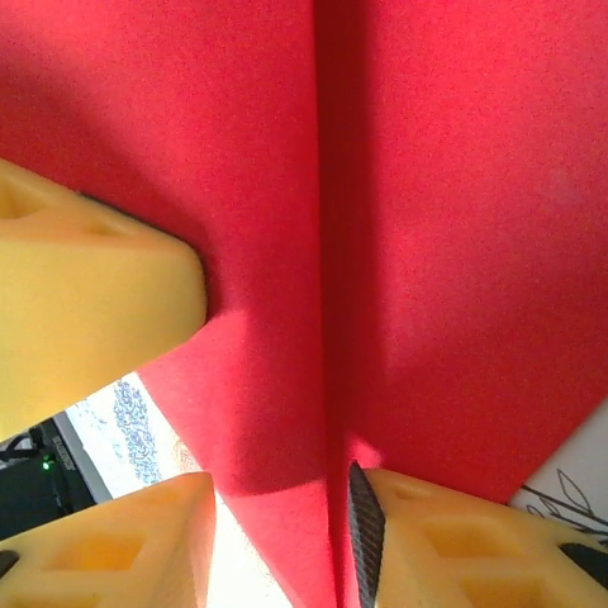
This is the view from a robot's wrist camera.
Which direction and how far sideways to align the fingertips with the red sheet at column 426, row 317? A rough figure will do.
Right: 2 cm.

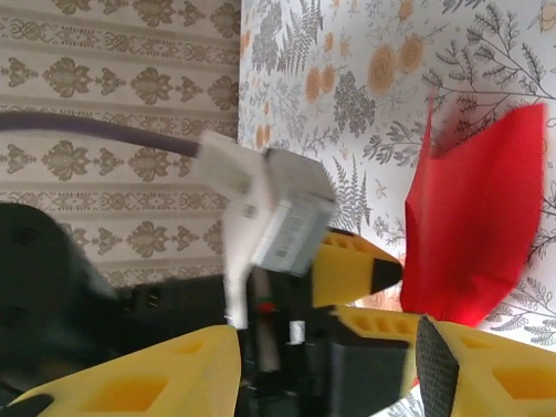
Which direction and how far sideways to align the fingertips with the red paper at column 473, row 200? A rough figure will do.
Right: 9 cm.

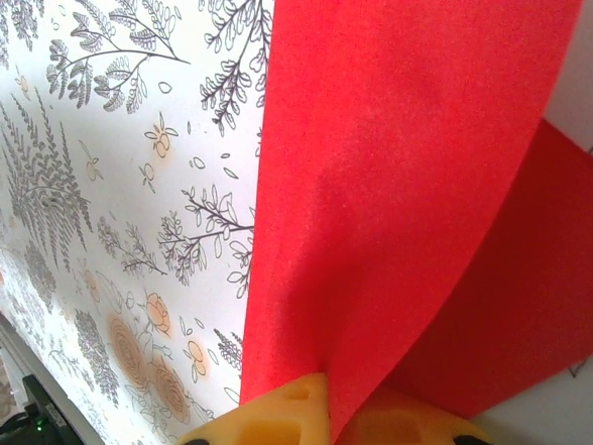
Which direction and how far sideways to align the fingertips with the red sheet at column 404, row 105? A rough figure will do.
Right: 1 cm.

